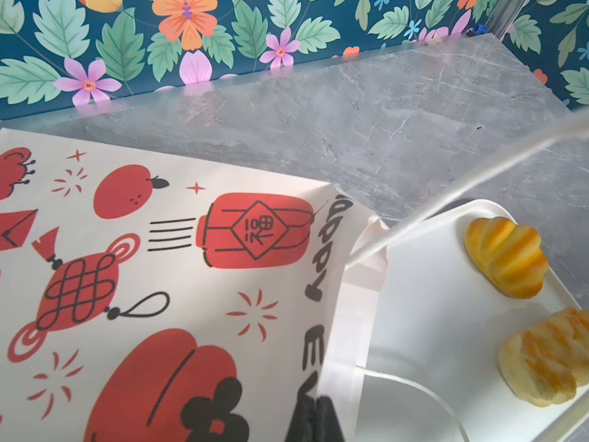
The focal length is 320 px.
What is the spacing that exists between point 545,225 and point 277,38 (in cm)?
42.6

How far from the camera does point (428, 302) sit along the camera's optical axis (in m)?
0.315

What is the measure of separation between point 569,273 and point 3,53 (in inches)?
25.45

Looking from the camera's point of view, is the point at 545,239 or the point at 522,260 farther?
the point at 545,239

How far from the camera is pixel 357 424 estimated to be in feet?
0.838

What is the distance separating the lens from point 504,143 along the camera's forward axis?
45.6 centimetres

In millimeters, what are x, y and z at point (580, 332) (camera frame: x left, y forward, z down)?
(-262, 271, 95)

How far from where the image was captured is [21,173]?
11.78 inches

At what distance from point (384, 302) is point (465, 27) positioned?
575 millimetres

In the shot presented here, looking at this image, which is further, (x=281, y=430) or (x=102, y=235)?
(x=102, y=235)

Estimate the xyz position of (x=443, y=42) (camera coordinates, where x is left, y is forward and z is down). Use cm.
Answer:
(-26.6, 56.4, -29.5)

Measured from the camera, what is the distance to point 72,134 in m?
0.365

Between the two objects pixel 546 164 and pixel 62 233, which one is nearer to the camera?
pixel 62 233

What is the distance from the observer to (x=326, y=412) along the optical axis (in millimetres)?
83

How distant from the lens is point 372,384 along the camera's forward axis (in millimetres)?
272

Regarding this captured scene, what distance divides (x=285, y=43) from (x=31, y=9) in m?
0.276

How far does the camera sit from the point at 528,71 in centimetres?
55.7
